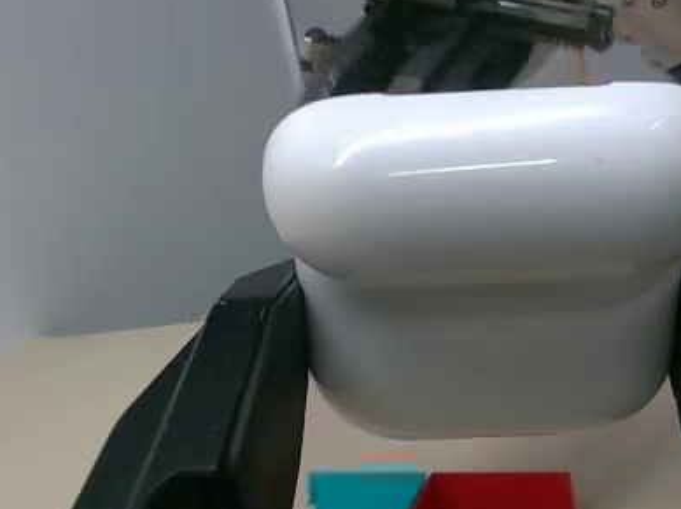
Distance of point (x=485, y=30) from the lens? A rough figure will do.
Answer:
8 in
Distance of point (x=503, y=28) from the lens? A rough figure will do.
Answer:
8 in
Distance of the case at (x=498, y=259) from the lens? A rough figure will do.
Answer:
3 in
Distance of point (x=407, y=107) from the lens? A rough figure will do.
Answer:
3 in
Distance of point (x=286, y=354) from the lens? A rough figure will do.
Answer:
3 in
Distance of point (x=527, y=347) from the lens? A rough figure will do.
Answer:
3 in
